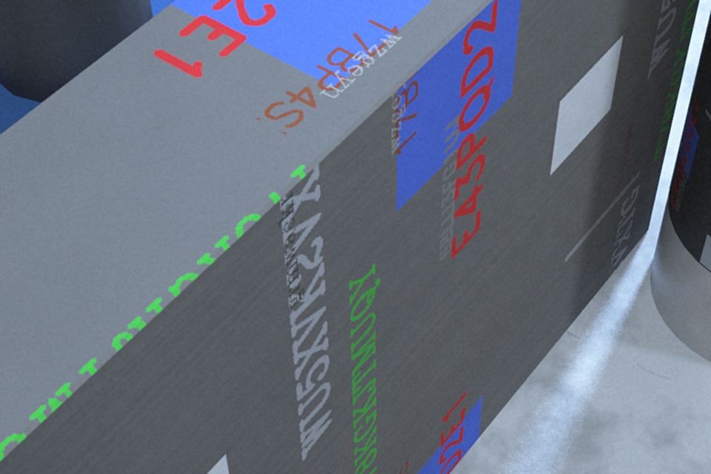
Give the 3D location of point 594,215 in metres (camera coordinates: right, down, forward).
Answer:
(0.075, -0.007, 0.422)

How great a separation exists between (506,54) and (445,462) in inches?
6.09

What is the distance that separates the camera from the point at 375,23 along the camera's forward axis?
27.9cm

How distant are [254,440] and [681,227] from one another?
0.19 m

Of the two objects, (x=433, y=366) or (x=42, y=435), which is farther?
(x=433, y=366)

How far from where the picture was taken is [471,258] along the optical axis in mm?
347

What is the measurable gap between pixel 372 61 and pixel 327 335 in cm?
6.2

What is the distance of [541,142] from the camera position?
350mm

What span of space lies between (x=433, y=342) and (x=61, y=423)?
14.8cm

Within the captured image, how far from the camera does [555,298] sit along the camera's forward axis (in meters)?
0.43

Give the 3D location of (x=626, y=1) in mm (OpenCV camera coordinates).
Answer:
(71, -62, 354)

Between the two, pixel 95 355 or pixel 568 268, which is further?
pixel 568 268

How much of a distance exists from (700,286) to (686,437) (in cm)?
4.8

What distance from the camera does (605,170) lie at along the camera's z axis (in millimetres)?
409

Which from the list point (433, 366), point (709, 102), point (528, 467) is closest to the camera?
point (433, 366)

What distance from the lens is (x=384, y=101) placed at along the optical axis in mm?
265

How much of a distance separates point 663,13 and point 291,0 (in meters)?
0.14

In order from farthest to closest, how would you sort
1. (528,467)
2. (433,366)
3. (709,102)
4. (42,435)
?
(528,467), (709,102), (433,366), (42,435)

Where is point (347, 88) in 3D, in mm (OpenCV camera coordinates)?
(-2, -29, 266)

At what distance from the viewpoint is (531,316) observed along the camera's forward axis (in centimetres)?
41.6

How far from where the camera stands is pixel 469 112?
0.990ft

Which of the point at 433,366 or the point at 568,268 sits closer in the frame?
the point at 433,366

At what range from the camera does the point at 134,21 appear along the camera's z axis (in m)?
0.48
